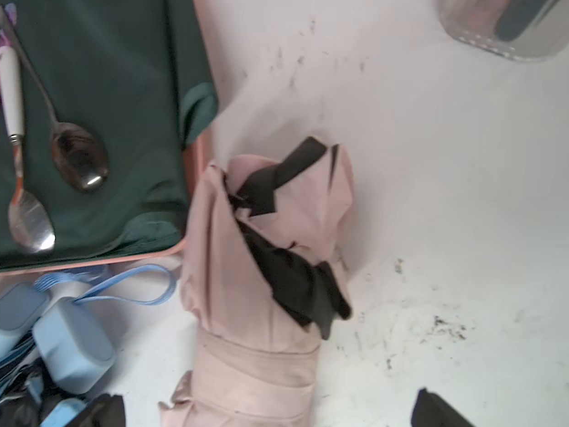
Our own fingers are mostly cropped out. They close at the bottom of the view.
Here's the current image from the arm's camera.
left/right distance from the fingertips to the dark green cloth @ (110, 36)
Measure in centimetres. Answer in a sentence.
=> The left-right offset of the dark green cloth with respect to the end effector is 11.8 centimetres left.
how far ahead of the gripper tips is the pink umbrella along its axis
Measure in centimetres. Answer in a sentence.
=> In the gripper's forward direction, the gap from the tips to the pink umbrella measures 5.0 centimetres.
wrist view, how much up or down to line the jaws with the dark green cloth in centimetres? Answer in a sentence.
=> Measured in the wrist cam image, the dark green cloth's vertical distance from the end effector's aim line is 10.8 centimetres up.
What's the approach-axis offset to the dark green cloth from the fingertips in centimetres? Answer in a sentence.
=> The axial distance from the jaws to the dark green cloth is 20.1 centimetres.
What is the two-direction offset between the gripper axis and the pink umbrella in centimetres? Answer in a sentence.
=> To center the pink umbrella on the tool axis, the gripper moves 0.1 centimetres left and 0.3 centimetres up.
